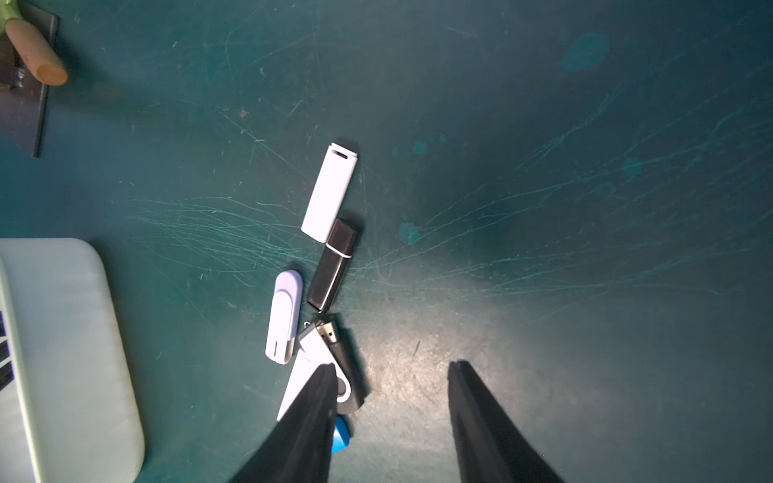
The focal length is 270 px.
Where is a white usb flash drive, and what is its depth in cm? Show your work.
Location: (339, 162)
Edges: (312, 237), (344, 148)
Apparent span = sqrt((344 - 312)^2 + (237 - 148)^2) = 95 px
Actual span: about 5.8 cm
Distance from the camera = focal length * actual span / apparent span = 270 * 5.8 / 95 = 16.5 cm
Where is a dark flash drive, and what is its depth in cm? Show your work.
Location: (339, 247)
Edges: (315, 308), (348, 225)
Apparent span = sqrt((348 - 315)^2 + (308 - 225)^2) = 89 px
Actual span: about 5.6 cm
Distance from the camera = focal length * actual span / apparent span = 270 * 5.6 / 89 = 17.0 cm
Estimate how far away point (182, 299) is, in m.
0.230
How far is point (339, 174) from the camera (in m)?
0.170
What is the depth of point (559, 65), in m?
0.134
